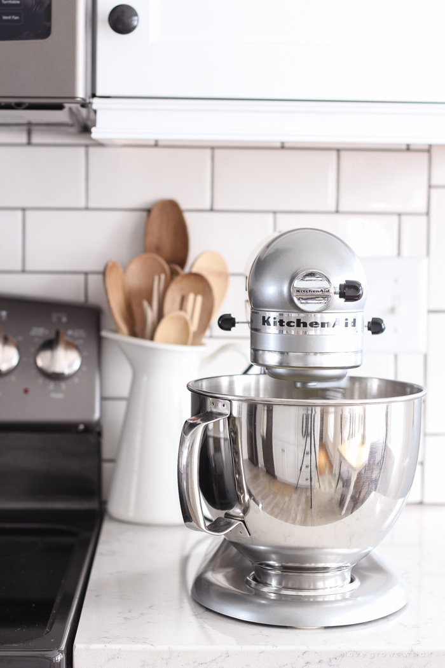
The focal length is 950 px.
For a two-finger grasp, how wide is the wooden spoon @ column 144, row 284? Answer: Looks like 49 mm.
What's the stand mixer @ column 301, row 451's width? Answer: Best guess: 208 mm.
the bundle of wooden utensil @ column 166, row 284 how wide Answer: Maybe 145 mm.
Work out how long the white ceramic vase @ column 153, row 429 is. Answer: It's 206 mm long.
